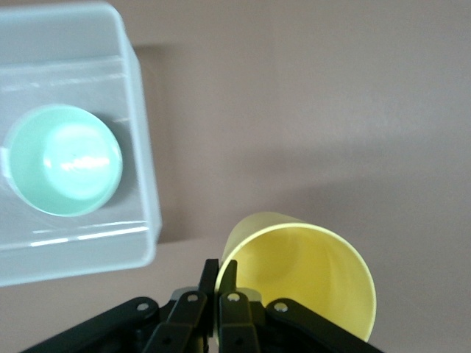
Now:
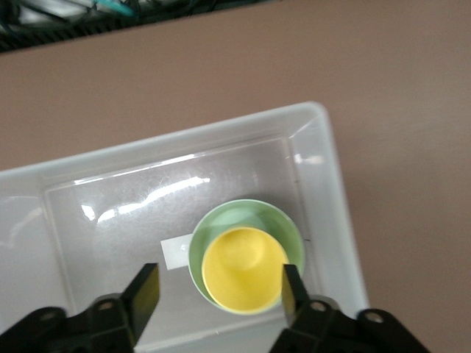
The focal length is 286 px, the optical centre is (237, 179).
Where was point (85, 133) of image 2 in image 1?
out of view
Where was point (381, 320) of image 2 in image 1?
on the gripper
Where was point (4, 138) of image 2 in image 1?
out of view
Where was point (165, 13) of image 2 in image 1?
out of view
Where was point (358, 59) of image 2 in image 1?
out of view
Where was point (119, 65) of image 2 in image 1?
out of view
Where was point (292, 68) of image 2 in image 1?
out of view
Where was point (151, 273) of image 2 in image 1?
on the gripper
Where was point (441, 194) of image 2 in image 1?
[279, 136]
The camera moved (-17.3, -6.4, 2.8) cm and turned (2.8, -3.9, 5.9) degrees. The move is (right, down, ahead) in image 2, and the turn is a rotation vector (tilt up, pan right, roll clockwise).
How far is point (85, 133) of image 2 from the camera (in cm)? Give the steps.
In image 1: out of view, so can't triangulate
Depth by eye ≈ 32.6 cm
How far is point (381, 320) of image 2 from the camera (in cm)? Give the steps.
In image 1: it moves with the camera, so can't triangulate
Depth by eye ≈ 10.0 cm
